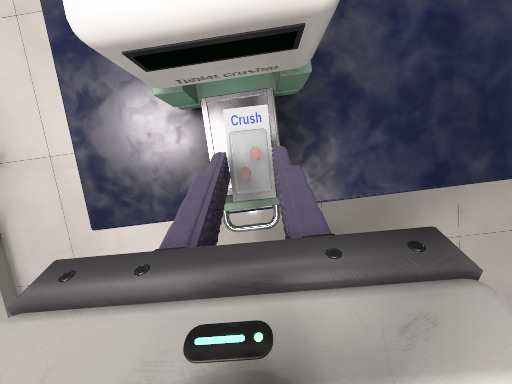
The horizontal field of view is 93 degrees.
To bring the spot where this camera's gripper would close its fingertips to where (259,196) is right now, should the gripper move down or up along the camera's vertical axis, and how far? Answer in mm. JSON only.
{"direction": "down", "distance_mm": 29}

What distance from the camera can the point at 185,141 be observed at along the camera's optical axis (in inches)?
12.43

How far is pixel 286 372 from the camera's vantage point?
1.79 inches

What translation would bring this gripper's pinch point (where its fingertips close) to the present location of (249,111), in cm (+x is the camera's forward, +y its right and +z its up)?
(-0.1, -0.1, 4.3)

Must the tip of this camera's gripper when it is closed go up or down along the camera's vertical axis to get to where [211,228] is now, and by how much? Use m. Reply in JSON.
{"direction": "down", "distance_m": 0.044}

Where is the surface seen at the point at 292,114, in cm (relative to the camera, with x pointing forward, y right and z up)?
(30.7, 4.6, 9.9)

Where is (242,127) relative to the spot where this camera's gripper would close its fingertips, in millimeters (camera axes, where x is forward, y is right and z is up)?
(1, -7, 30)

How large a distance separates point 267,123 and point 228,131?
1.35 inches

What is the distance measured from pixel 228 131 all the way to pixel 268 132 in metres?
0.04

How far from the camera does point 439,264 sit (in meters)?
0.06

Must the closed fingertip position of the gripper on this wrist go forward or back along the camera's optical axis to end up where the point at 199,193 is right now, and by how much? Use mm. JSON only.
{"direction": "back", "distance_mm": 68}

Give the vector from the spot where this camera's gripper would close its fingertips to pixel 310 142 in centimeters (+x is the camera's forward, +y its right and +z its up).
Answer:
(10.4, 7.5, 3.8)

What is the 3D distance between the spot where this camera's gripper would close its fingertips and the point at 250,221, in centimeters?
100.8

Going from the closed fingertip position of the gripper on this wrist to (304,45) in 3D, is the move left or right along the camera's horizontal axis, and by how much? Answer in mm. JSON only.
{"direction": "right", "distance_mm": 38}

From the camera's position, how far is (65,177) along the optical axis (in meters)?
1.20

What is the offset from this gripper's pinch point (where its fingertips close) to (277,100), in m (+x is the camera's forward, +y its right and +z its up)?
(0.099, 0.032, 0.090)

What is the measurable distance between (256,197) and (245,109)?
3.00 inches

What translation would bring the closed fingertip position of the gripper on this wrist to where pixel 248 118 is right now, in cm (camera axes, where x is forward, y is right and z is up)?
(0.0, -0.2, 3.8)

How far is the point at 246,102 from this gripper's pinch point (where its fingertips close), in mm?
99

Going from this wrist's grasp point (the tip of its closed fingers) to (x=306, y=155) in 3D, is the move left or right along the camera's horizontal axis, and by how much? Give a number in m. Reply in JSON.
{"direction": "right", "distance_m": 0.070}
